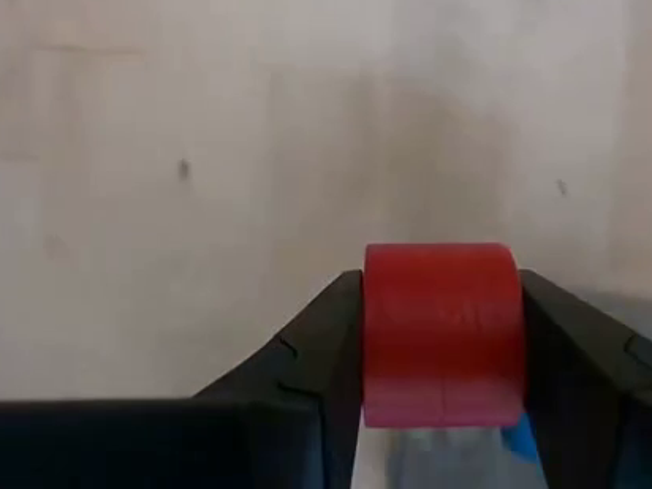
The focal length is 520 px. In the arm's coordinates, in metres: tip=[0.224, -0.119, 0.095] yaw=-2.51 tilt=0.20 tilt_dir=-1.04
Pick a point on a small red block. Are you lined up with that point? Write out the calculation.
Small red block: at (443, 334)
Where the gripper would land: (438, 295)
Gap right in the image: about -0.001 m
Gap up in the image: about 0.000 m
Image right, in the arm's axes = (cos(yaw), sin(yaw)) = (cos(-2.51), sin(-2.51)) = (-0.807, -0.590)
Image up, in the arm's axes = (-sin(yaw), cos(yaw)) = (0.590, -0.807)
Move = gap right * image right + gap up * image up = -0.001 * (-0.807, -0.590) + 0.000 * (0.590, -0.807) = (0.001, 0.001) m
Goal = tip + move = (0.224, -0.119) + (0.001, 0.001) = (0.225, -0.118) m
Distance to move = sqrt(0.001^2 + 0.001^2) = 0.001 m
Lined up (within 0.02 m)? 0.001 < 0.02, so yes
